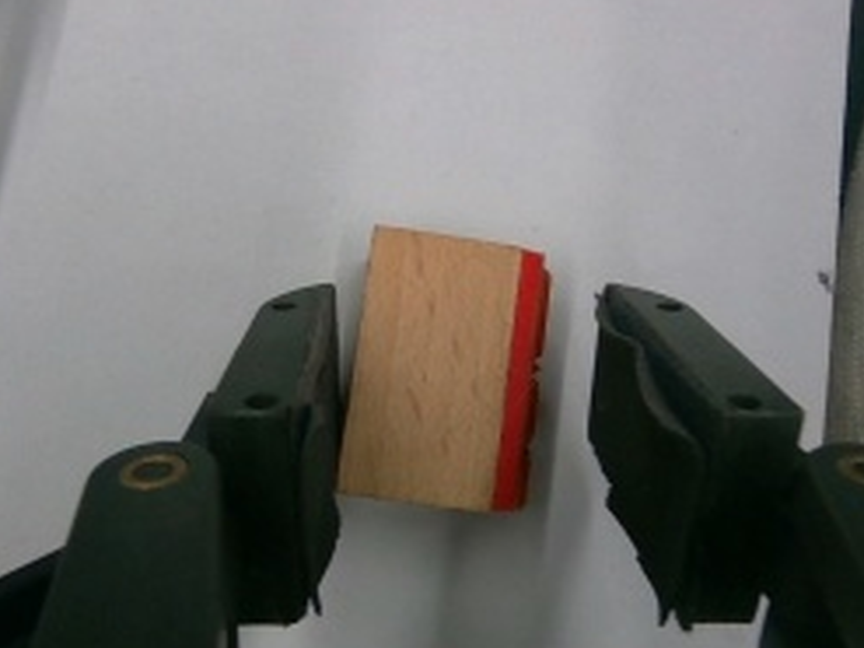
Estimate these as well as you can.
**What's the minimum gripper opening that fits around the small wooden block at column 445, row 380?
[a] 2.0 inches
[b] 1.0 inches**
b

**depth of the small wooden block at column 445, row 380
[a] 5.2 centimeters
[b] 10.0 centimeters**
b

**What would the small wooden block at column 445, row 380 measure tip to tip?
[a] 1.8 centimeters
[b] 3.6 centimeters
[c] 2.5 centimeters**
b

